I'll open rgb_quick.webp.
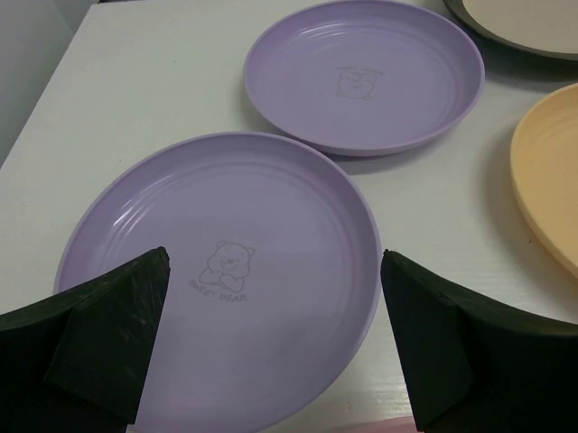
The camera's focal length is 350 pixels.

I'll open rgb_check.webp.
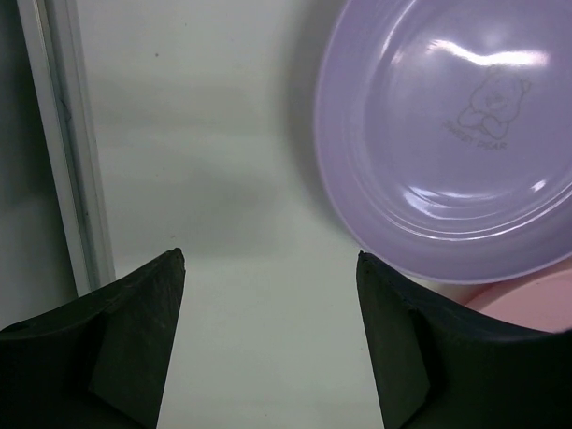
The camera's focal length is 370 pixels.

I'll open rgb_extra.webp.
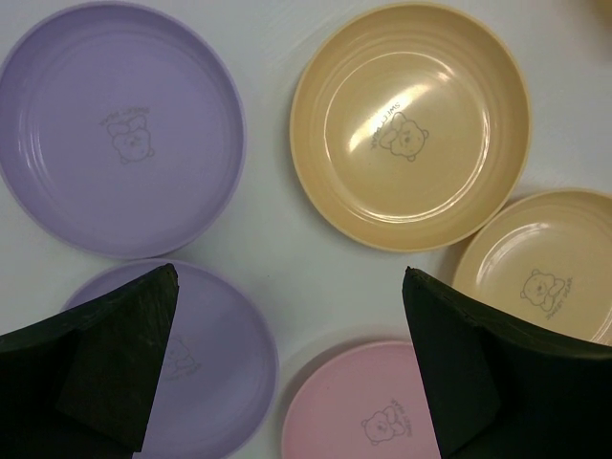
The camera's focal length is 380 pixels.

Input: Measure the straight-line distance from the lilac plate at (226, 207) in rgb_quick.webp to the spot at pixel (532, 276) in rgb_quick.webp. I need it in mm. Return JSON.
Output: {"estimate_mm": 207}
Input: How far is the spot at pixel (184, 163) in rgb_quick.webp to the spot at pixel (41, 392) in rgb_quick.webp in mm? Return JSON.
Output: {"estimate_mm": 220}
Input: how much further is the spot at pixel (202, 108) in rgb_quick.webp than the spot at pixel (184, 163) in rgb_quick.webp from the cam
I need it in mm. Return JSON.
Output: {"estimate_mm": 48}
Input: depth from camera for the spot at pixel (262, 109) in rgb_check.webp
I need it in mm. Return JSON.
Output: {"estimate_mm": 190}
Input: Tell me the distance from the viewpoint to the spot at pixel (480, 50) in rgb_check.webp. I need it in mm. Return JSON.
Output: {"estimate_mm": 182}
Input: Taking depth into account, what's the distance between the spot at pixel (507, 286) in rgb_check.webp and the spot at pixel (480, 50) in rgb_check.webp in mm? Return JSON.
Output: {"estimate_mm": 150}
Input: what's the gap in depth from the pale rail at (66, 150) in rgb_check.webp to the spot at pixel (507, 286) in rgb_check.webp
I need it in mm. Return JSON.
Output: {"estimate_mm": 34}
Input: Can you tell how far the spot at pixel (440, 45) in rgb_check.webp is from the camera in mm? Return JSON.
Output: {"estimate_mm": 179}
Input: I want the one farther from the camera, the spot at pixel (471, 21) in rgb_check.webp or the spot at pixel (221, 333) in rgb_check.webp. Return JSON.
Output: {"estimate": "spot at pixel (221, 333) in rgb_check.webp"}
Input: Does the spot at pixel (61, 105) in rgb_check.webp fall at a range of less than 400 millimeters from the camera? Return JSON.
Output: {"estimate": true}
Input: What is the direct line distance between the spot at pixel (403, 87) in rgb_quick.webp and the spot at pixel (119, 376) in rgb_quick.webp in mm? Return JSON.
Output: {"estimate_mm": 298}
